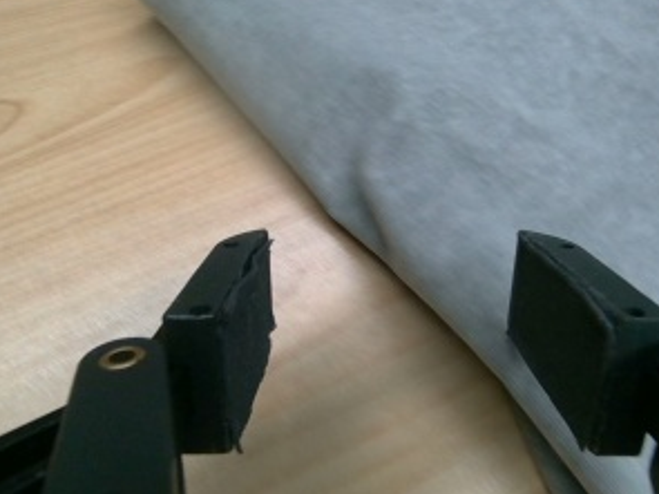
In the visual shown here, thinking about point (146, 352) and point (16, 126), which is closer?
point (146, 352)

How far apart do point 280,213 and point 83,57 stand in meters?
0.090

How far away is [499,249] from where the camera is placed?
0.394 feet

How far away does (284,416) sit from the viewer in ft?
0.397

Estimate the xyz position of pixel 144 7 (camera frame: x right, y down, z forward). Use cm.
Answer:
(-6.9, -8.9, 17.9)

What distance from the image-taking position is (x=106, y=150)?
0.492 feet

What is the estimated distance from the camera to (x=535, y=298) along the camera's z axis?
89 millimetres

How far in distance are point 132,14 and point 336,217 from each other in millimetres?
111

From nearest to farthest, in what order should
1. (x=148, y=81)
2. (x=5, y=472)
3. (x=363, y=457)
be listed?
1. (x=5, y=472)
2. (x=363, y=457)
3. (x=148, y=81)

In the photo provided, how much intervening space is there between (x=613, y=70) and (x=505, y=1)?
0.154 feet

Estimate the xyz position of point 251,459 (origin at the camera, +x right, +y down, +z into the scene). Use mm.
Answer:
(-18, 50, 116)

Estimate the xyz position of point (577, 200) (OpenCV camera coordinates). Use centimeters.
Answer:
(7.2, -1.4, 13.8)

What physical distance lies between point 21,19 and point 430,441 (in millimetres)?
192

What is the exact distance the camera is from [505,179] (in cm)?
13.7

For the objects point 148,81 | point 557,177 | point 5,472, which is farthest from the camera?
point 148,81

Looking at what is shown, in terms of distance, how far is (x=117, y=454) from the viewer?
0.052 metres

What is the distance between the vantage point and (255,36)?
15.5cm

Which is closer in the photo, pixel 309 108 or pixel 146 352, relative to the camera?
pixel 146 352

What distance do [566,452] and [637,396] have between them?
3.5 centimetres

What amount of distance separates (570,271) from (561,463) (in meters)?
0.067

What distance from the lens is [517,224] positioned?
5.02 inches

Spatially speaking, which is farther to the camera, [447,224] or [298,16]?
[298,16]

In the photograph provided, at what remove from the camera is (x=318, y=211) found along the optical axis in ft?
0.484
